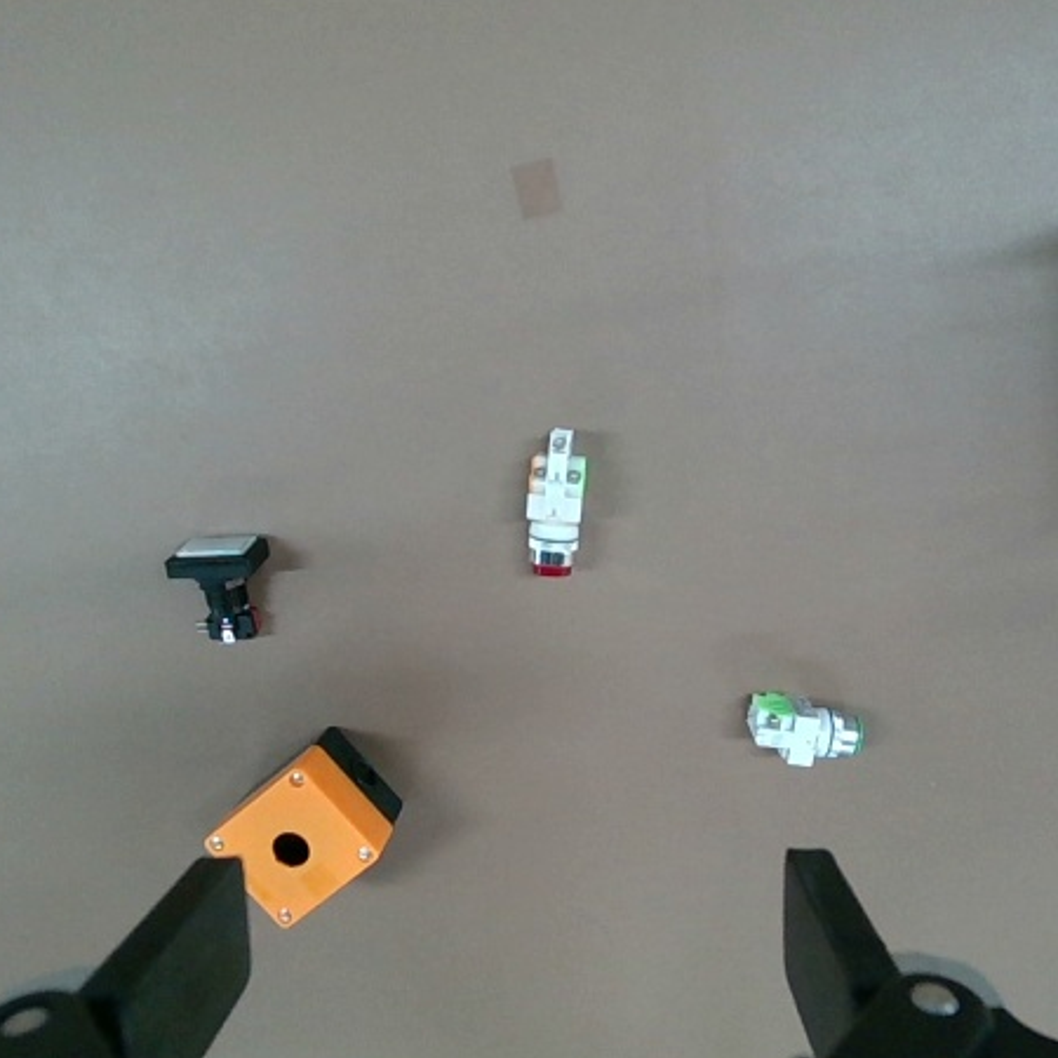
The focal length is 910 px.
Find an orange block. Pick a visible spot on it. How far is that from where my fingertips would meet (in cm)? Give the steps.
Where the fingertips would meet: pixel (521, 874), depth ≈ 16.4 cm
Orange block: pixel (313, 826), depth ≈ 51.1 cm
Forward = object depth - fingertip depth = 51.1 - 16.4 = 34.7 cm
Right of the fingertips ≈ -13.9 cm
Down from the fingertips ≈ 10.5 cm
Straight-line distance = sqrt(forward^2 + right^2 + down^2) = sqrt(34.7^2 + (-13.9)^2 + 10.5^2) = 38.8 cm
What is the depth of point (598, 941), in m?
0.592
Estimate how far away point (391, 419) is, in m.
0.532
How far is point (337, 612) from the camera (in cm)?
55.6
